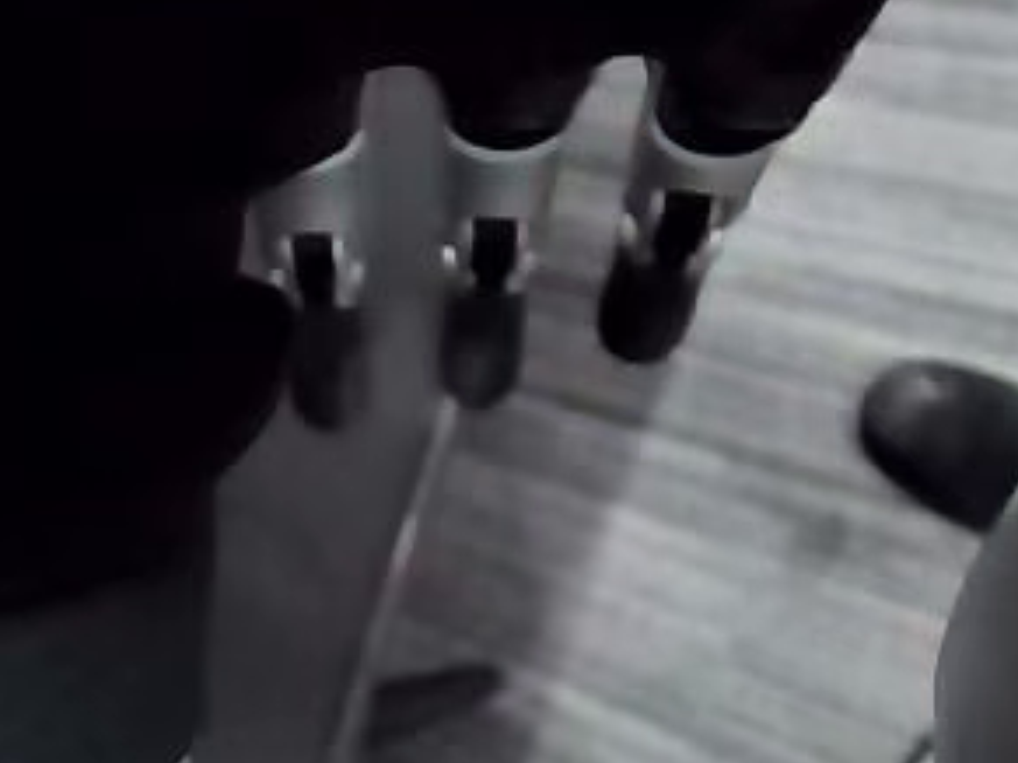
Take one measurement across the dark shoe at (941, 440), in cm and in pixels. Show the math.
Real size ≈ 6.9 cm
Edge pixels: (909, 491), (984, 373)
Size in the image = √((984 − 909)² + (491 − 373)²) = 140 px
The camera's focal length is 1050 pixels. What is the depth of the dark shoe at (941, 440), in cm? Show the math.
Depth = focal length × real size / size in the image = 1050 × 6.9 / 140 = 51.8 cm
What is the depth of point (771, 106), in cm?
10.1
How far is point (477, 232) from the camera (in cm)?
15.5
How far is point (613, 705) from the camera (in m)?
0.62
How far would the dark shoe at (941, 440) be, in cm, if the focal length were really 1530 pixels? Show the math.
Depth = focal length × real size / size in the image = 1530 × 6.9 / 140 = 75.4 cm
